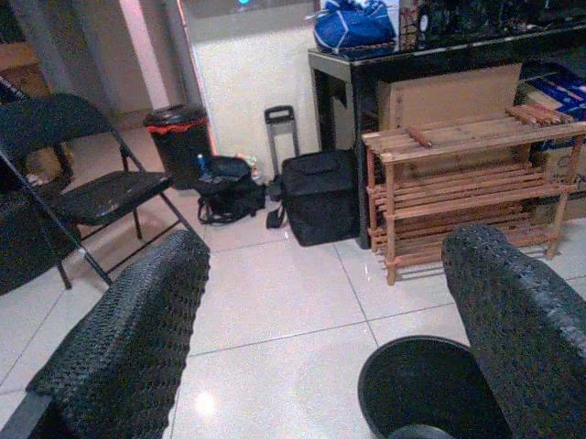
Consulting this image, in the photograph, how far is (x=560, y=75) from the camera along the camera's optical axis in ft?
4.226

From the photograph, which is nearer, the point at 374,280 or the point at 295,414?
the point at 295,414

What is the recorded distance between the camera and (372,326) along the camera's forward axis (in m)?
1.049

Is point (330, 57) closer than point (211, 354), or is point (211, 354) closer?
point (211, 354)

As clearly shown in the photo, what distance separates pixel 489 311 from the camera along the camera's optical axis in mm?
77

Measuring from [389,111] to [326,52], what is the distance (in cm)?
45.0

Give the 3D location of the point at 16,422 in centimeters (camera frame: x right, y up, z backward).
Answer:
(-3.9, -2.9, -5.3)

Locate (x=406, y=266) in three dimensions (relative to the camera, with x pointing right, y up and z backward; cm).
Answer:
(37.6, -16.4, -124.6)

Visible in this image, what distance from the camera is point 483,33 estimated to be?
3.995 feet

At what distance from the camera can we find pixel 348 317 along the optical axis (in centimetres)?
109.0

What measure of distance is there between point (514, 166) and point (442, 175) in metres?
0.234

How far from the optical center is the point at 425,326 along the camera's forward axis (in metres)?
1.030

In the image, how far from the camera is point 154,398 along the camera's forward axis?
0.069 metres

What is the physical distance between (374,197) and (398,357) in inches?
24.11

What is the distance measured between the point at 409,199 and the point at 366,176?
166 mm

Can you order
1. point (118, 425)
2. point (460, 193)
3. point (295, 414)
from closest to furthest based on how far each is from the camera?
point (118, 425), point (295, 414), point (460, 193)

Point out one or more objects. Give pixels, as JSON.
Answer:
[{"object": "bin", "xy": [429, 383]}]

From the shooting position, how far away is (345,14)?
1.373 m
